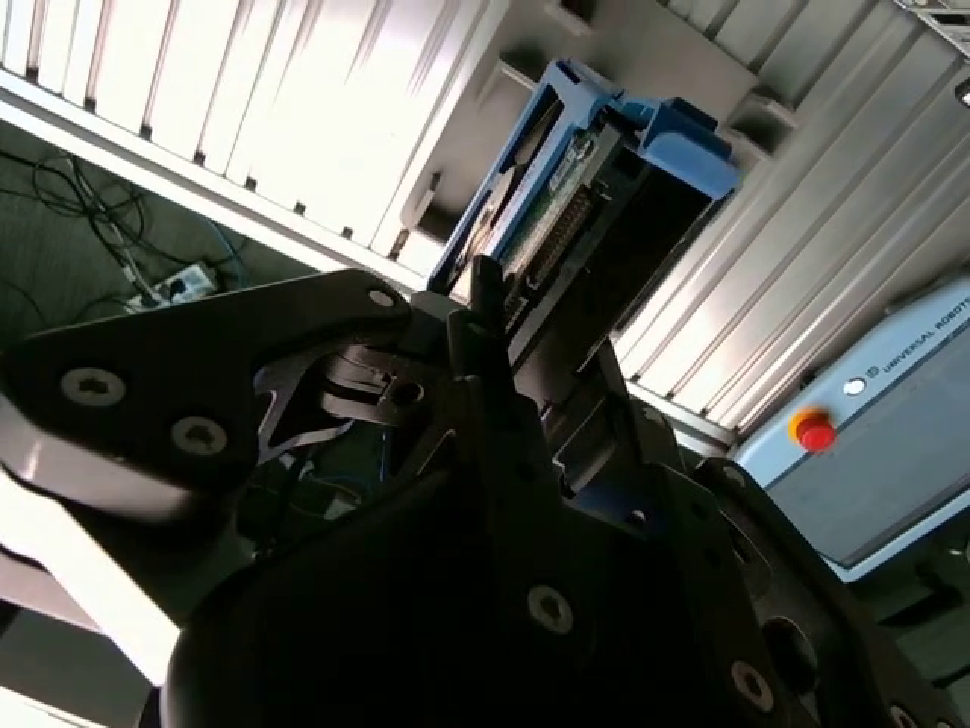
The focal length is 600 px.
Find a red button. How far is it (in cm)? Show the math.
Position in the image: (814, 433)
Endpoints: (798, 444), (828, 413)
Size in pixels = sqrt((828 - 798)^2 + (444 - 413)^2) = 43 px
Real size ≈ 3.8 cm
Distance = focal length * real size / size in pixels = 600 * 3.8 / 43 = 53.0 cm
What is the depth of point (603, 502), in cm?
11.4
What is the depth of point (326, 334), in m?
0.097
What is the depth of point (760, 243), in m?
0.474
